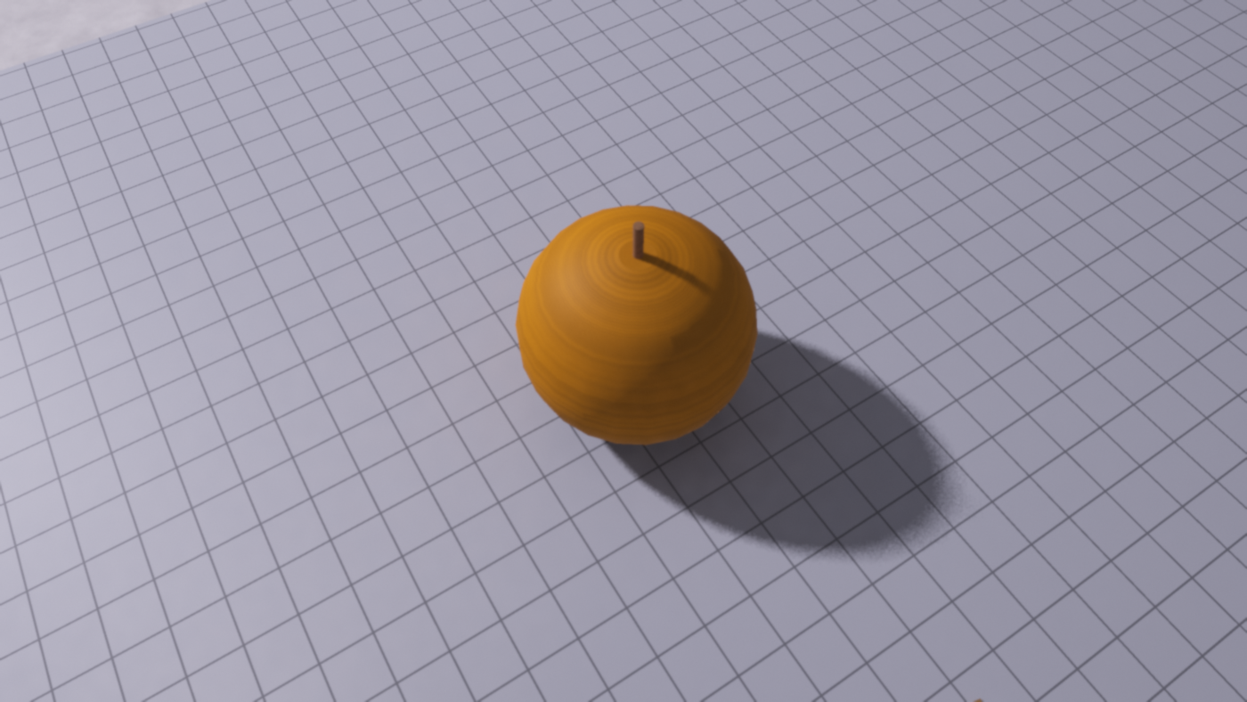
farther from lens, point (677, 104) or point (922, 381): point (677, 104)
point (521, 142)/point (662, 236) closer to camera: point (662, 236)
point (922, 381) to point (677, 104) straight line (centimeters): 13.4
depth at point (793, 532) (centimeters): 22.2
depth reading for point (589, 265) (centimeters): 19.9
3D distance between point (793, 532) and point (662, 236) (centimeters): 8.4
